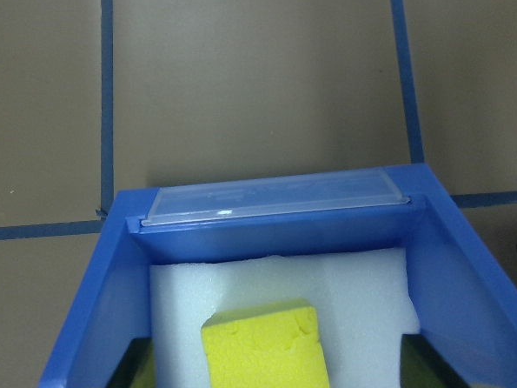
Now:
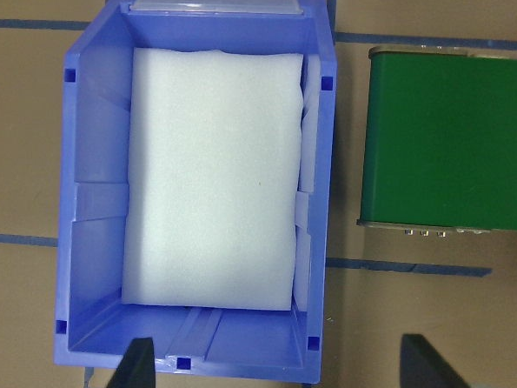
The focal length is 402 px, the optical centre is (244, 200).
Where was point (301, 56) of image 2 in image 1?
[402, 250]
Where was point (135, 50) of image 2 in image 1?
[152, 268]
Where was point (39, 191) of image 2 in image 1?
out of view
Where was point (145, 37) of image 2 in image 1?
[165, 254]
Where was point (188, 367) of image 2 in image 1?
out of view
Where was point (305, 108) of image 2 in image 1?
[427, 334]
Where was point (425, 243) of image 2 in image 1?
out of view
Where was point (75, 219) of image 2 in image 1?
out of view
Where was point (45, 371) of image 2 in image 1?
out of view
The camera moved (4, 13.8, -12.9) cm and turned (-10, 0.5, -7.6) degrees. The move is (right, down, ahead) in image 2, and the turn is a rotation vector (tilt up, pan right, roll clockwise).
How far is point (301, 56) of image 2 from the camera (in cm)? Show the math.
Same point in image 1: (402, 250)
Lens distortion: small
Without the rotation = (402, 250) rotated by (10, -0.5, 7.6) degrees = (393, 200)
Disparity in y = 200 − 56 = 144 px
Pixels from centre = 200 − 200 = 0 px
Depth = (focal length × move down − pixels from centre × move ahead) ÷ disparity = (402 × 13.8 − 0 × (-12.9)) ÷ 144 = (5547.6 − 0) ÷ 144 = 5547.6 ÷ 144 = 38.5 cm
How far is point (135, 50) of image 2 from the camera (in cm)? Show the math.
Same point in image 1: (152, 268)
Lens distortion: small
Without the rotation = (152, 268) rotated by (10, -0.5, 7.6) degrees = (146, 185)
Disparity in y = 185 − 50 = 135 px
Pixels from centre = 185 − 200 = -15 px
Depth = (focal length × move down − pixels from centre × move ahead) ÷ disparity = (402 × 13.8 − (-15) × (-12.9)) ÷ 135 = (5547.6 − 193.5) ÷ 135 = 5354.1 ÷ 135 = 39.7 cm
